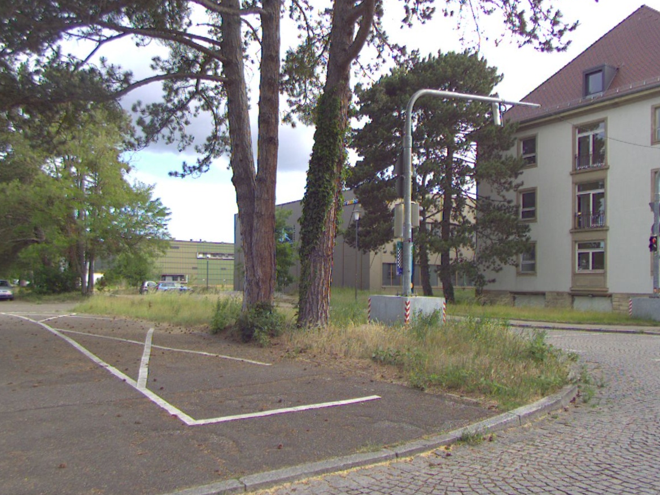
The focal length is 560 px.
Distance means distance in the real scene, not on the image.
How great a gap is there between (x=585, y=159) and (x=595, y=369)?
2941 cm

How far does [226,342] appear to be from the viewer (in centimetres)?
1078

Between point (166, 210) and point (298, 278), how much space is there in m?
29.1

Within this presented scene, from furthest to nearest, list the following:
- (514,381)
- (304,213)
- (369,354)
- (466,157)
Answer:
(466,157) → (304,213) → (369,354) → (514,381)

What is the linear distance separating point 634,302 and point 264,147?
59.8 ft

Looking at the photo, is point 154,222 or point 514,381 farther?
point 154,222

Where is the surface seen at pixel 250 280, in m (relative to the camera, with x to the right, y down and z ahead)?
(-1.82, 0.73, 12.51)

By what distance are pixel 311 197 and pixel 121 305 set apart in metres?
11.3

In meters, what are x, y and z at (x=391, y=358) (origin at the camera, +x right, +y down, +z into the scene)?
(0.96, 1.70, 8.90)

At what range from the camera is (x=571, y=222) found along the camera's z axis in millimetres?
36586

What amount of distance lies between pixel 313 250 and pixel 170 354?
14.1 ft

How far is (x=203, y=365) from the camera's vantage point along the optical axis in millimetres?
8287

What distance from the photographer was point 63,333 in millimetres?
11052

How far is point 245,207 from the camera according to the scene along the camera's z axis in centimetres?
1268

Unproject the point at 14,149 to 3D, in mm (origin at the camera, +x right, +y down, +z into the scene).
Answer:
(-22671, -6779, 38316)

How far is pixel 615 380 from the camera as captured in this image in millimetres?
8838

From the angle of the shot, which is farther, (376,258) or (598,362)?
(376,258)

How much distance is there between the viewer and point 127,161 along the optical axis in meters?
44.0

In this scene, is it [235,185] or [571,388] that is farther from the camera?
[235,185]

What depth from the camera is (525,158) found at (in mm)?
39370

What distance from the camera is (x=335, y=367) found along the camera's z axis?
8.45 m

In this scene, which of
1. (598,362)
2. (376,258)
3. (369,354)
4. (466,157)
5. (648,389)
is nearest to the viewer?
(648,389)

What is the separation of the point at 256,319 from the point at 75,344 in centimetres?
364
